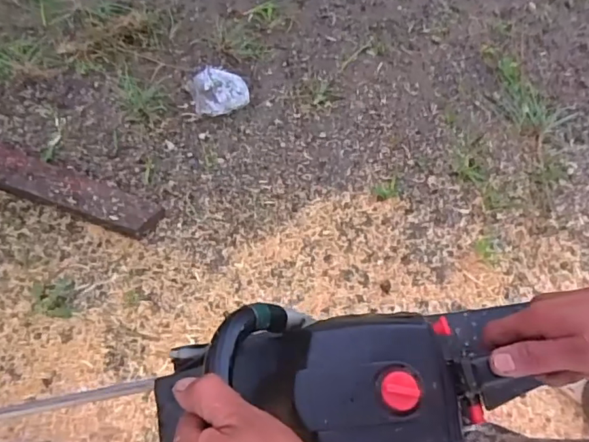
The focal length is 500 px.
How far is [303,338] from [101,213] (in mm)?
698

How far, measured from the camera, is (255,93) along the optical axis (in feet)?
3.983

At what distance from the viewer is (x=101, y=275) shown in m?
0.976

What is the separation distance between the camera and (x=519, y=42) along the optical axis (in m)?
1.501

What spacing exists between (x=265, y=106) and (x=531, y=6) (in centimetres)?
105.7

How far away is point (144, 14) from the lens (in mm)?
1259

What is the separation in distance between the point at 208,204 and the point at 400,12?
862mm

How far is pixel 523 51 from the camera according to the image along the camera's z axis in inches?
58.09

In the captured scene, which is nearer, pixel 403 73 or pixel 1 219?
pixel 1 219

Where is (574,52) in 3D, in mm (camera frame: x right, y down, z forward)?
(881, -531, 1561)

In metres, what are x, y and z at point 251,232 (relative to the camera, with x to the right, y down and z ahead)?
(-0.092, 0.023, 1.056)

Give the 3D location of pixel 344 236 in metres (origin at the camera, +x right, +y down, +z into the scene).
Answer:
(0.107, 0.032, 1.089)

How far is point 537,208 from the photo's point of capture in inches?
48.28

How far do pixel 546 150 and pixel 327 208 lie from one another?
631 mm

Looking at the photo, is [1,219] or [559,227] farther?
[559,227]

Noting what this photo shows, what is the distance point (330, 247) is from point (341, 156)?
23.2 cm

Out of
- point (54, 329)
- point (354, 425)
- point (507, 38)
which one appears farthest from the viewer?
point (507, 38)

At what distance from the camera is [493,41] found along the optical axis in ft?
4.798

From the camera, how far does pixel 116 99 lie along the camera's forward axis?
1136 mm

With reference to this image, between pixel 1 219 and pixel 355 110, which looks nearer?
pixel 1 219

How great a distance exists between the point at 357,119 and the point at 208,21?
1.590 ft

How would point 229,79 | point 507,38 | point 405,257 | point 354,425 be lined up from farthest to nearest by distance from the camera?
point 507,38 > point 229,79 > point 405,257 > point 354,425

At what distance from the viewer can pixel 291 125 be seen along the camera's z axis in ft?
3.898
